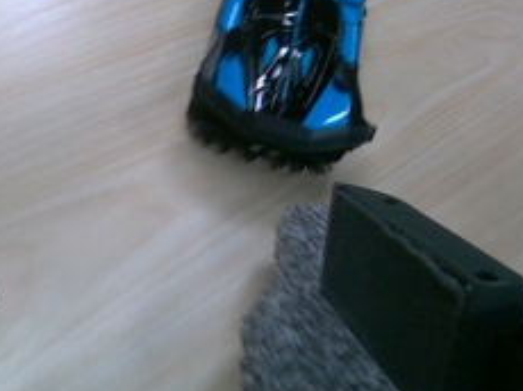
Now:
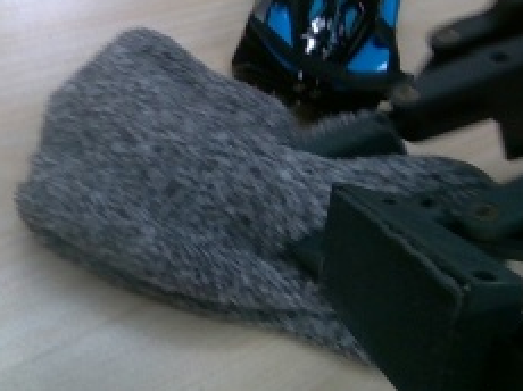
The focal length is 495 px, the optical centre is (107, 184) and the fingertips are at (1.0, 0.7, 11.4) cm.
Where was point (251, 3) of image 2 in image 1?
[205, 44]
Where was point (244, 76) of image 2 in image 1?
[199, 134]
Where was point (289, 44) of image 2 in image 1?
[241, 101]
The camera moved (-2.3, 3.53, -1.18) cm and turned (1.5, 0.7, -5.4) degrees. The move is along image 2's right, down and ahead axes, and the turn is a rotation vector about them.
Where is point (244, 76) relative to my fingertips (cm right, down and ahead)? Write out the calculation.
Match in image 1: (199, 134)
Lens distortion: small
Corrected for the turn = (199, 134) rotated by (-1.5, -0.7, 5.4) degrees = (196, 156)
Disparity in y = 156 - 76 = 80 px
Pixels from centre = 156 - 184 = -28 px
Depth = (focal length · move down - pixels from centre · move ahead) / disparity = (495 · 3.53 - (-28) · (-1.18)) / 80 = (1747.35 - 33.04) / 80 = 1714.31 / 80 = 21.4 cm
Right of the camera = (x - centre x) · depth / focal length = (244 - 107) · 21.4 / 495 = 5.9 cm
Down from the camera = (y - centre y) · depth / focal length = (76 - 184) · 21.4 / 495 = -4.7 cm
From the fingertips = (right, down, depth) - fingertips = (5.9, -4.7, 21.4) - (1.0, 0.7, 11.4) = (4.9, -5.4, 10.0) cm
Between the fingers? no
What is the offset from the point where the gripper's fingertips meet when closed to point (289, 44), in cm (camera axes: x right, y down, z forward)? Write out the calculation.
Match in image 1: (241, 101)
Lens distortion: small
Corrected for the turn = (241, 101) rotated by (-1.5, -0.7, 5.4) degrees = (241, 127)
Disparity in y = 127 - 44 = 83 px
Pixels from centre = 127 - 184 = -57 px
Depth = (focal length · move down - pixels from centre · move ahead) / disparity = (495 · 3.53 - (-57) · (-1.18)) / 83 = (1747.35 - 67.26) / 83 = 1680.09 / 83 = 20.2 cm
Right of the camera = (x - centre x) · depth / focal length = (289 - 107) · 20.2 / 495 = 7.4 cm
Down from the camera = (y - centre y) · depth / focal length = (44 - 184) · 20.2 / 495 = -5.7 cm
From the fingertips = (right, down, depth) - fingertips = (7.4, -5.7, 20.2) - (1.0, 0.7, 11.4) = (6.4, -6.4, 8.8) cm
Between the fingers? no
